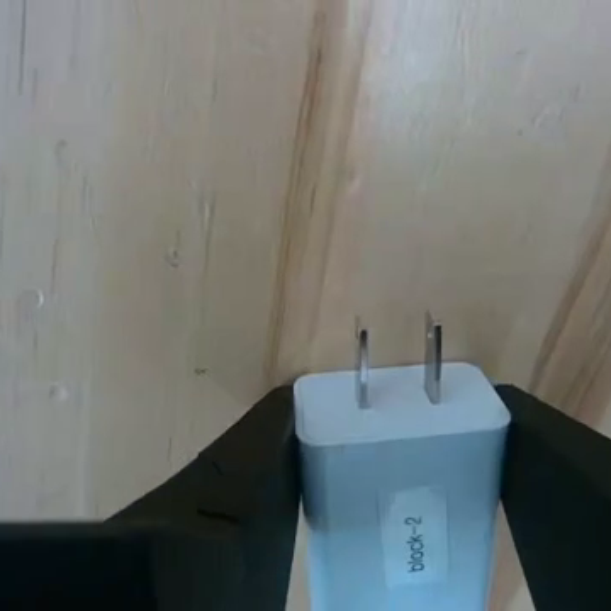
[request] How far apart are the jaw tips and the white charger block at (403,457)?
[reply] About 2.6 cm.
